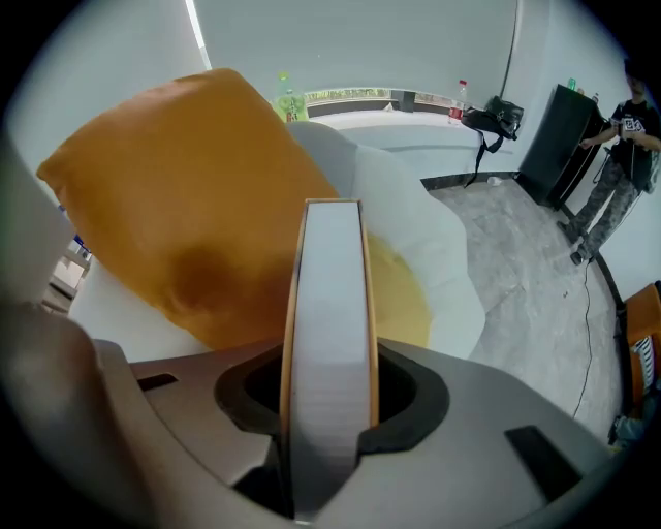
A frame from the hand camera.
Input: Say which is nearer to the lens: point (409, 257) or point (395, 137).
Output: Point (409, 257)
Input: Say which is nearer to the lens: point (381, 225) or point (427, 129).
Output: Point (381, 225)
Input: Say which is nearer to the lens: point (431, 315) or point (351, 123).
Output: Point (431, 315)
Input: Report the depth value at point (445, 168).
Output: 68.1 cm
